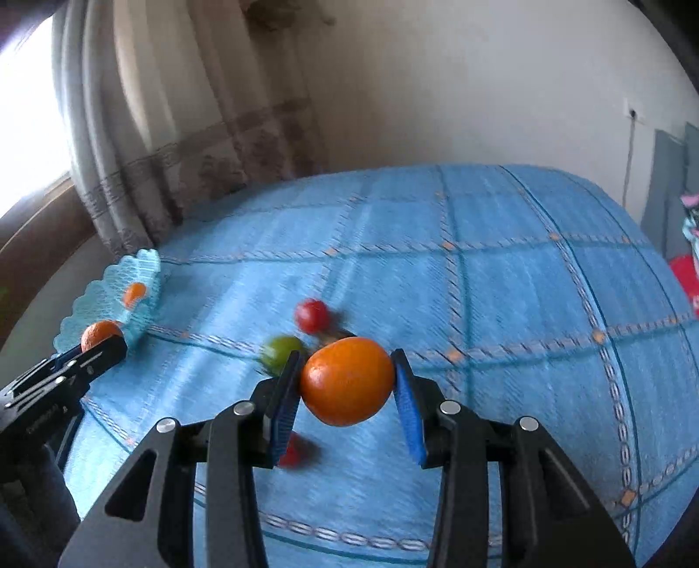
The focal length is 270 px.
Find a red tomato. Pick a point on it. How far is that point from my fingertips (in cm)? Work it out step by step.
Where the fingertips would meet: pixel (349, 362), depth ≈ 12.9 cm
Red tomato: pixel (311, 314), depth ≈ 21.0 cm
Ahead = object depth - fingertip depth = 21.0 - 12.9 = 8.1 cm
Right of the fingertips ≈ -2.9 cm
Down from the fingertips ≈ -1.6 cm
Distance = sqrt(ahead^2 + right^2 + down^2) = sqrt(8.1^2 + (-2.9)^2 + (-1.6)^2) = 8.8 cm
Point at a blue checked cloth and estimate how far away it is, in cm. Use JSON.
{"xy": [518, 289], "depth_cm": 20.1}
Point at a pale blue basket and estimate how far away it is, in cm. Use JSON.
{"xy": [139, 318], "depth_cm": 22.3}
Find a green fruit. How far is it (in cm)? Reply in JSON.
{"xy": [275, 351], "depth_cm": 17.8}
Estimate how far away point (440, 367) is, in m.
0.17
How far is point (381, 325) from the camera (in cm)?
21.3
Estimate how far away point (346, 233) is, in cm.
32.1
